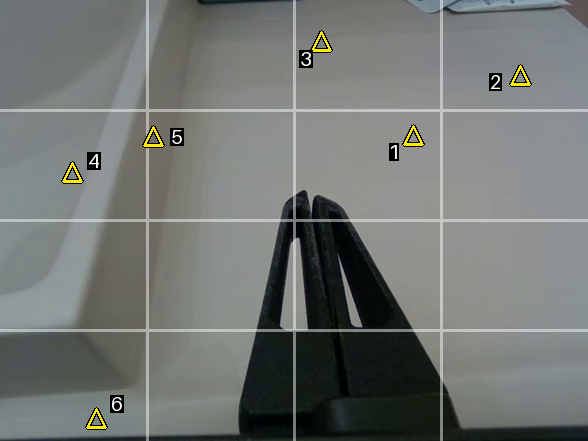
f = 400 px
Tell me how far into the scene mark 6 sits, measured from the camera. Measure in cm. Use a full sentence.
In camera coordinates, mark 6 has a depth of 19.0 cm.

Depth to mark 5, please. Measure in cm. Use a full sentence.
Mark 5 is at a depth of 26.2 cm.

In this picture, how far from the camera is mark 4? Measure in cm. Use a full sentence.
Mark 4 sits 31.9 cm from the camera.

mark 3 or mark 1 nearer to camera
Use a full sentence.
When mark 3 and mark 1 are compared by distance to the camera, the closer is mark 1.

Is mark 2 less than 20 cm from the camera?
No.

